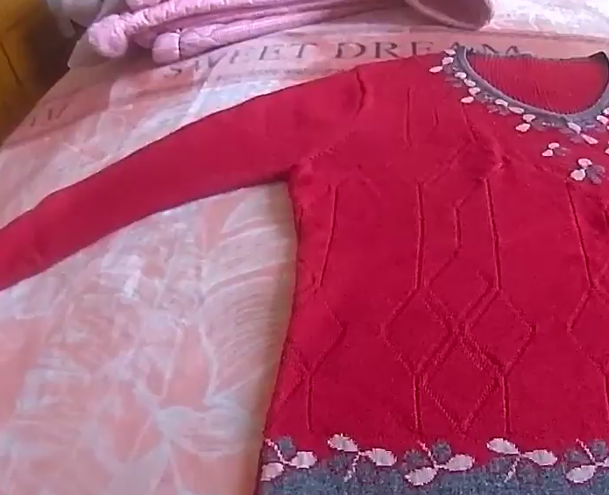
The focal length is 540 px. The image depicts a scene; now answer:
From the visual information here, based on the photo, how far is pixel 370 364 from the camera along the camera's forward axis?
0.279m

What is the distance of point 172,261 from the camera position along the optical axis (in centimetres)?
37.3

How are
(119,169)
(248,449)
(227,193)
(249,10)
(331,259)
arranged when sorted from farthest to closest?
(249,10) > (119,169) > (227,193) > (331,259) > (248,449)

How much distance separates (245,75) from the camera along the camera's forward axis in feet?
1.884

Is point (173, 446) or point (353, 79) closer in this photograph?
point (173, 446)

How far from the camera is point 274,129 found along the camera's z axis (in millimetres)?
471

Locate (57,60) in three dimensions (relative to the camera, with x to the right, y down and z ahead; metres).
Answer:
(-1.071, -0.850, 2.070)

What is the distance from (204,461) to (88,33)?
0.542 metres

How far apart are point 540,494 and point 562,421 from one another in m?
0.042

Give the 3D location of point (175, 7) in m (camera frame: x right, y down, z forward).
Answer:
(-0.162, -0.301, 0.607)

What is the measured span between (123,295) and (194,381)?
0.097m

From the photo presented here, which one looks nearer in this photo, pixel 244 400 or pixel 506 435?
pixel 506 435

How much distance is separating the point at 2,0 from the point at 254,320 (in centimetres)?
213.9

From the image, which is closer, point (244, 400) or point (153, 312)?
point (244, 400)

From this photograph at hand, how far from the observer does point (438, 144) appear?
415mm

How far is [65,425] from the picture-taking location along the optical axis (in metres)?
0.294

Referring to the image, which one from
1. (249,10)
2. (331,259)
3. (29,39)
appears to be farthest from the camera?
(29,39)

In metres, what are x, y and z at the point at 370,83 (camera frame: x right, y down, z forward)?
(0.061, -0.162, 0.509)

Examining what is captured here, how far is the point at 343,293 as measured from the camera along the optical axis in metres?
0.316

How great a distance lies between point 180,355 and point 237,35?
1.547ft

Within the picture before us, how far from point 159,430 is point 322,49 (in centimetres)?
46.7

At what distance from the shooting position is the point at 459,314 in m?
0.291

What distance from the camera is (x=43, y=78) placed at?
200.2 centimetres
